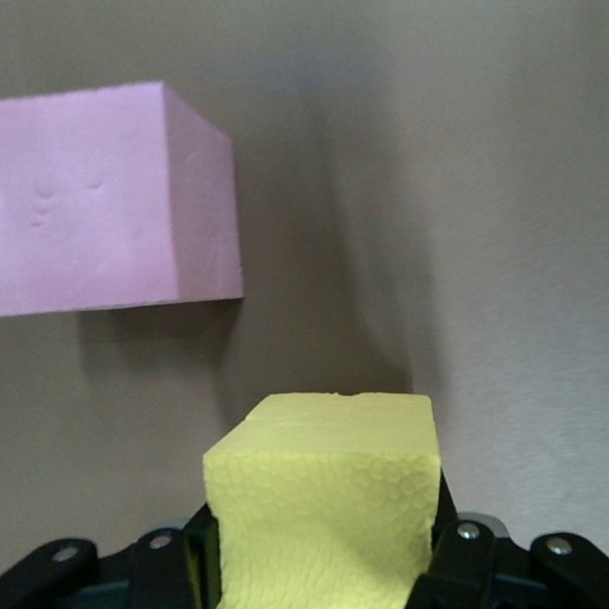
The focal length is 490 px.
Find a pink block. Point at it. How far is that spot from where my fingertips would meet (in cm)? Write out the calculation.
Where the fingertips would meet: pixel (337, 485), depth ≈ 16.4 cm
Pink block: pixel (105, 184), depth ≈ 14.3 cm
Forward = object depth - fingertip depth = 14.3 - 16.4 = -2.1 cm
Right of the fingertips ≈ -6.7 cm
Down from the fingertips ≈ -9.6 cm
Total distance = sqrt(forward^2 + right^2 + down^2) = sqrt((-2.1)^2 + (-6.7)^2 + (-9.6)^2) = 11.9 cm
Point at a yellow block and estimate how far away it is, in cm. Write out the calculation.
Location: (322, 485)
Opposite edges: (208, 501), (437, 501)
Size in the image = 437 - 208 = 229 px
True size ≈ 5.6 cm
Distance from the camera = focal length * true size / size in the image = 490 * 5.6 / 229 = 12.0 cm
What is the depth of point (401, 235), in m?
0.19
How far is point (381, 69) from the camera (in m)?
0.19
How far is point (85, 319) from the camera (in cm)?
20.7
